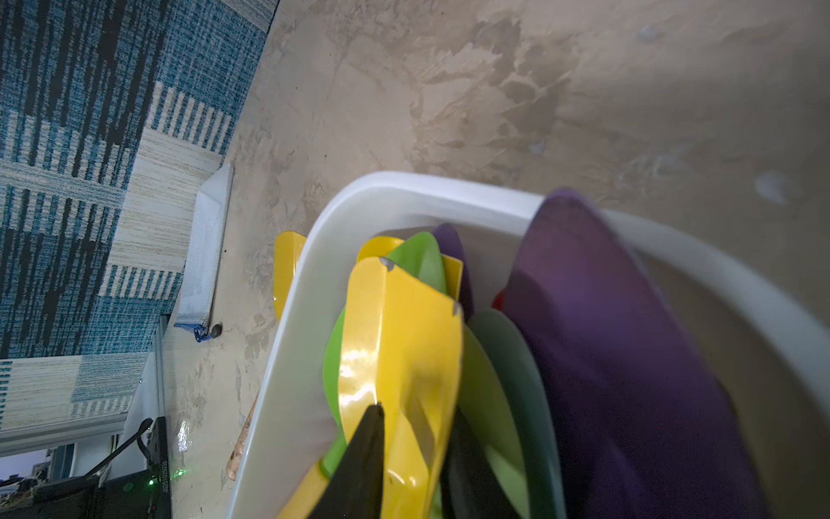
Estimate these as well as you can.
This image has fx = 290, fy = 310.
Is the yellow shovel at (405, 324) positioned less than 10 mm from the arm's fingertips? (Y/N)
N
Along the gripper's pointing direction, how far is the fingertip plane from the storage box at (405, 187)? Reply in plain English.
The fingertips would draw level with the storage box at (405, 187) after a forward move of 4 cm.
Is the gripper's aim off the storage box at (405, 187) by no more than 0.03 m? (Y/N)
N
